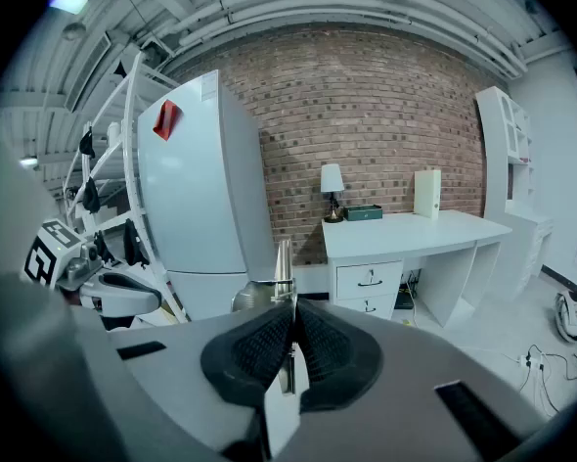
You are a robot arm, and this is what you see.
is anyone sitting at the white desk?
No, nobody is sitting at the desk.

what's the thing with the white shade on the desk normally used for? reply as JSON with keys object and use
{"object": "table lamp", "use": "lighting up a desk or room"}

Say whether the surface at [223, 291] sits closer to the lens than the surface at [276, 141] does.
Yes

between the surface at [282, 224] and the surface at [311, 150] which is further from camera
surface at [282, 224]

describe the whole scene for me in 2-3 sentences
A wide-angle wrist view shows a room with a brick wall, a white desk and a tall, pale fridge-like cabinet with something red on its front. A white shelving unit is at the right, and a white rack with dark items hanging on it is at the left. Dark gripper fingers are in the foreground, and pipes run along the ceiling.

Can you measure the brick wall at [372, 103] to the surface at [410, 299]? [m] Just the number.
1.574

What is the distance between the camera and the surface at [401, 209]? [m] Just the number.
0.972

